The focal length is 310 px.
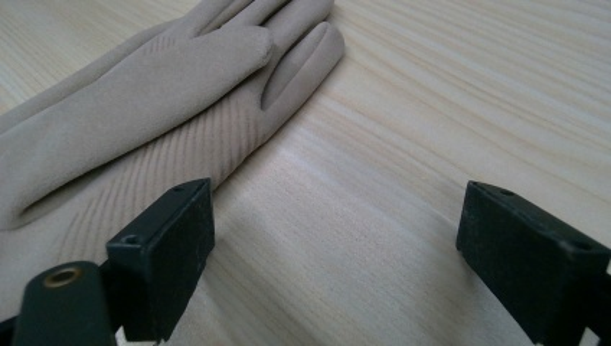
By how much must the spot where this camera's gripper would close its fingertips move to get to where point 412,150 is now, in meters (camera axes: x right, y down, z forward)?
(0.033, -0.015, 0.010)

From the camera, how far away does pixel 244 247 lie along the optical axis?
0.10 metres

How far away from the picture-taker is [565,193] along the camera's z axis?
0.369ft

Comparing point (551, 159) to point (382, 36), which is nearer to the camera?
point (551, 159)

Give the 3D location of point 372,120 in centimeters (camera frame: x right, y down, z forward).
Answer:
(2.8, -2.2, 12.9)

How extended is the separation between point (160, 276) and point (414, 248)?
78mm

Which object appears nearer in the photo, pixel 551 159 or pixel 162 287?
pixel 162 287

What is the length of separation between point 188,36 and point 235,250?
0.10m

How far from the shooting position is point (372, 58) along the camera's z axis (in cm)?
14.7

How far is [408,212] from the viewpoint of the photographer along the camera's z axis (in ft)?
0.36

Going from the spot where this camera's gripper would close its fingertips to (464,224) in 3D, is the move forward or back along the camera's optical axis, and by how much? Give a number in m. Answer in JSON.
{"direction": "back", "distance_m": 0.026}

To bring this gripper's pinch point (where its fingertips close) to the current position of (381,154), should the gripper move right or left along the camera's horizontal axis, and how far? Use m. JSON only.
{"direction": "right", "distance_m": 0.021}

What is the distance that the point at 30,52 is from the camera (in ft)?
0.48

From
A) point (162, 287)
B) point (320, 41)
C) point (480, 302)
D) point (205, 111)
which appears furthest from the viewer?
point (320, 41)

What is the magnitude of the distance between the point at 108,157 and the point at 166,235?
55mm

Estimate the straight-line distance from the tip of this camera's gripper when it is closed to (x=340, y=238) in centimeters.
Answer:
1.7

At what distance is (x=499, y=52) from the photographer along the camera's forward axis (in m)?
0.15

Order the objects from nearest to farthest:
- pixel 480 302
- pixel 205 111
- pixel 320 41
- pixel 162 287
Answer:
pixel 162 287
pixel 480 302
pixel 205 111
pixel 320 41

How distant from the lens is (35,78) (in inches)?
5.47

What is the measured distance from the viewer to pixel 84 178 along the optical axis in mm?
110

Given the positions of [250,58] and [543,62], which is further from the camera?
[543,62]

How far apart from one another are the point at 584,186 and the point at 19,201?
0.20m

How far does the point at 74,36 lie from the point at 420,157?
17.2cm

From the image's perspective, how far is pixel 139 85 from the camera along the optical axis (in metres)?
0.12

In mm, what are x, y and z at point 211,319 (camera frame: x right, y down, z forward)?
(-29, 45, 95)

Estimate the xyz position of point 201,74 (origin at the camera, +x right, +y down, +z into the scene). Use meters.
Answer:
(-0.040, -0.038, 0.120)

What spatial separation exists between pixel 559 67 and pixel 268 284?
158 mm
